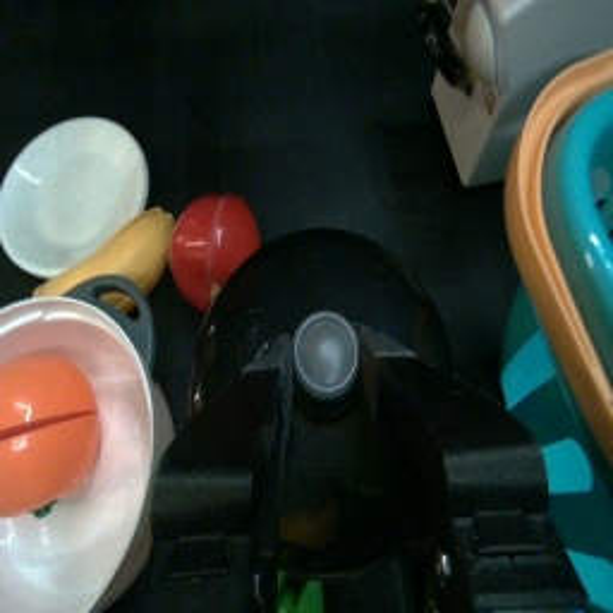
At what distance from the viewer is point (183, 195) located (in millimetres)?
265

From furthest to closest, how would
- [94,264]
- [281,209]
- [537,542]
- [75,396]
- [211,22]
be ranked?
1. [211,22]
2. [281,209]
3. [94,264]
4. [75,396]
5. [537,542]

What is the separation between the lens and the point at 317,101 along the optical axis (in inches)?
11.75

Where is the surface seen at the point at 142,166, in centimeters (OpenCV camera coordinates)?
(-11.7, -7.3, 26.5)

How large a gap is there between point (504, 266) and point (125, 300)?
237 millimetres

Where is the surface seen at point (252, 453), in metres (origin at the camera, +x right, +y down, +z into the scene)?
(-0.011, 0.022, 0.075)

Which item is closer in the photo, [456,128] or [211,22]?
[456,128]

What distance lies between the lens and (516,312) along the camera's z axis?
0.610 ft

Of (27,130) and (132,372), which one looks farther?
(27,130)

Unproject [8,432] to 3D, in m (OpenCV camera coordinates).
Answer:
(-0.131, 0.042, 0.163)

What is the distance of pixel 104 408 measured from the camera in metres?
0.209

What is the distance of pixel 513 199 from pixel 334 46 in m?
0.246

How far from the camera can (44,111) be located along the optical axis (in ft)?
0.954

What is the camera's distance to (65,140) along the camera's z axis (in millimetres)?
275

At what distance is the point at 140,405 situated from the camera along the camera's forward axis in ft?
0.684

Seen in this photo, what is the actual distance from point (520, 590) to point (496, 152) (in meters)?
0.226

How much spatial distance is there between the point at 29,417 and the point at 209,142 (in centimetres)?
18.1

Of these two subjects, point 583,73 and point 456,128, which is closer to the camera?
point 583,73

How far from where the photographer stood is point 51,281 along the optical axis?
8.71 inches

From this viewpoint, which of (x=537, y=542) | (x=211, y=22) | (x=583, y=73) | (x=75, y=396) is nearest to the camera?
(x=537, y=542)

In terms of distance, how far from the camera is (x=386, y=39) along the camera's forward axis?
1.068ft

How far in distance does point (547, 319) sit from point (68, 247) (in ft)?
0.889

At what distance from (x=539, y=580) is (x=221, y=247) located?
17.4cm
